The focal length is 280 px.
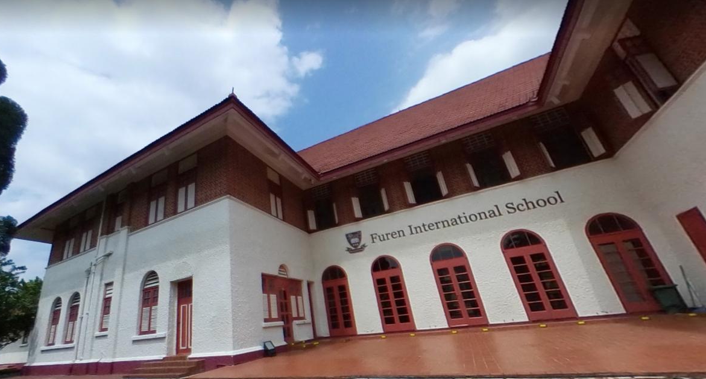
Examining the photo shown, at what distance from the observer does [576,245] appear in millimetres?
7097

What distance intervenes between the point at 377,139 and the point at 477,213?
4588 millimetres

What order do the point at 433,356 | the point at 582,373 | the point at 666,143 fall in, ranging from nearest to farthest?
the point at 582,373, the point at 433,356, the point at 666,143

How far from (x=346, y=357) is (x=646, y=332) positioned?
5.07 metres

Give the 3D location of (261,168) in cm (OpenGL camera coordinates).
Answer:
(-291, 68, -886)

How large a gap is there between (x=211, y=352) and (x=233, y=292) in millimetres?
1311

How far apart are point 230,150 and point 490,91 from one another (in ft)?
30.4

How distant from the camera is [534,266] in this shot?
7.31m

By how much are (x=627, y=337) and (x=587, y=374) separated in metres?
2.55

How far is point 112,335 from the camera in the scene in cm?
737

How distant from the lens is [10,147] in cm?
571

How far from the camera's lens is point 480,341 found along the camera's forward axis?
18.3ft

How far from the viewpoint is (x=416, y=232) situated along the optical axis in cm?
862

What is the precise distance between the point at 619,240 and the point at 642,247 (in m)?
0.43

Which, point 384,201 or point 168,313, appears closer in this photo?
point 168,313

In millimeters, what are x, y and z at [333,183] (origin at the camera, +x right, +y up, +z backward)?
(-756, 232, -10471)

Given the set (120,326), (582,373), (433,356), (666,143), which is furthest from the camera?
(120,326)

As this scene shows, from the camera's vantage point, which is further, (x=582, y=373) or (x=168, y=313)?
(x=168, y=313)

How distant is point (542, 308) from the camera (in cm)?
698

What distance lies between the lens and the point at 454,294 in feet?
25.5

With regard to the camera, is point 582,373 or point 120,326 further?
point 120,326

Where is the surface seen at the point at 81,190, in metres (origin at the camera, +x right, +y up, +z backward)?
(-9.04, -0.03, -9.10)

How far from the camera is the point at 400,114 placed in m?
13.1
